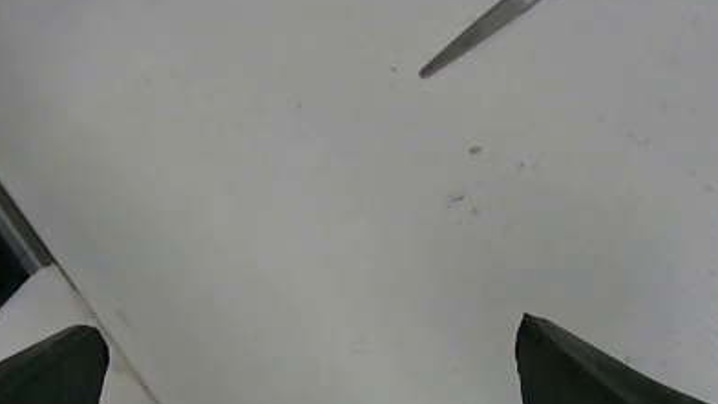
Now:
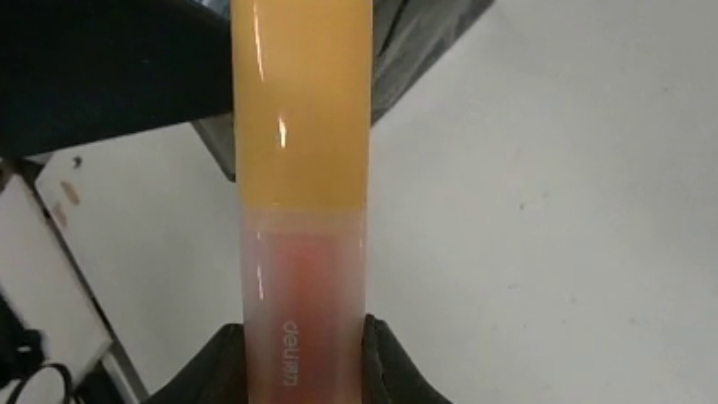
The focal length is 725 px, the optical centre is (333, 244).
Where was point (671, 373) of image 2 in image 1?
[375, 12]
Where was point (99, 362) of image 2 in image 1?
out of view
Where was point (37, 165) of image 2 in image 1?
out of view
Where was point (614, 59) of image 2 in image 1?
out of view
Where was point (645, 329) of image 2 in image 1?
out of view
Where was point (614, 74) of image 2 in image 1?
out of view
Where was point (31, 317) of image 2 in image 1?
out of view
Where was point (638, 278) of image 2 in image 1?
out of view
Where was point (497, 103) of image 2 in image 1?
out of view
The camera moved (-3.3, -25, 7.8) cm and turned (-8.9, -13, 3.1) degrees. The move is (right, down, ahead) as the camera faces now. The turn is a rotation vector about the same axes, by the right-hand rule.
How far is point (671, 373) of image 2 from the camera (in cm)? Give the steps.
In image 1: (375, 12)
Lens distortion: small
Corrected for the turn = (375, 12) rotated by (8.9, 13, -3.1) degrees = (537, -139)
Parallax in y = -139 − 373 = -512 px
Pixels from centre = -139 − 244 = -383 px
Depth = (focal length × move down − pixels from centre × move ahead) / parallax = (725 × (-25) − (-383) × 7.8) / (-512) = (-18125 − (-2987.4)) / (-512) = -15137.6 / (-512) = 29.6 cm
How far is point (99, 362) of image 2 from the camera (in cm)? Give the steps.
In image 1: out of view, so can't triangulate
Depth ≈ 49.0 cm
